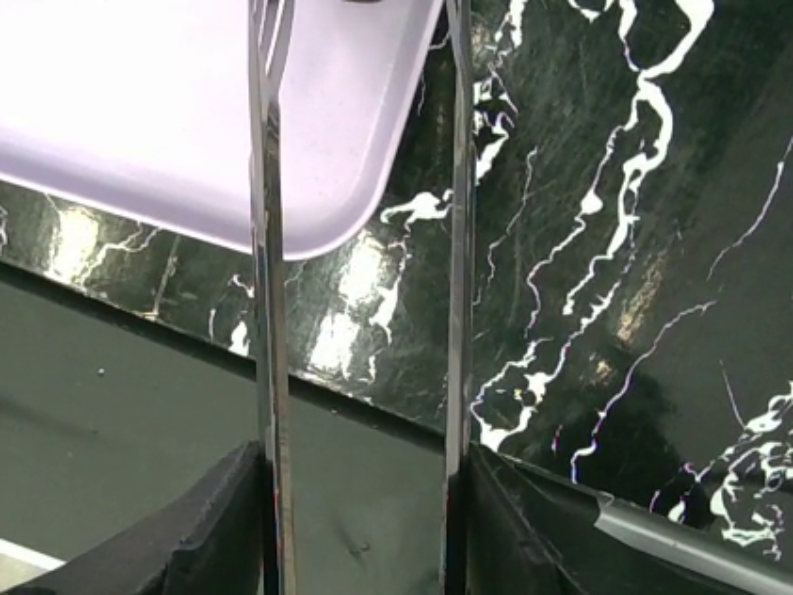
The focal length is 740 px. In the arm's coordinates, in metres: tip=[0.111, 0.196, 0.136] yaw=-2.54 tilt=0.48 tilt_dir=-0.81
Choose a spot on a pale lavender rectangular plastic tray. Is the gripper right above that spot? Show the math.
Pale lavender rectangular plastic tray: at (51, 48)
Going straight down, the gripper lands at: (396, 282)
Offset right in the image ~ -0.111 m
Offset up in the image ~ 0.080 m
Image right, in the arm's axes = (cos(yaw), sin(yaw)) = (cos(-2.54), sin(-2.54)) = (-0.824, -0.566)
Image up, in the arm's axes = (-sin(yaw), cos(yaw)) = (0.566, -0.824)
Move = offset right * image right + offset up * image up = -0.111 * (-0.824, -0.566) + 0.080 * (0.566, -0.824) = (0.137, -0.003) m
New position = tip + move = (0.111, 0.196) + (0.137, -0.003) = (0.248, 0.193) m
Length of the move = sqrt(0.137**2 + (-0.003)**2) = 0.137 m
Lined up (within 0.02 m)? 0.137 >= 0.02, so no
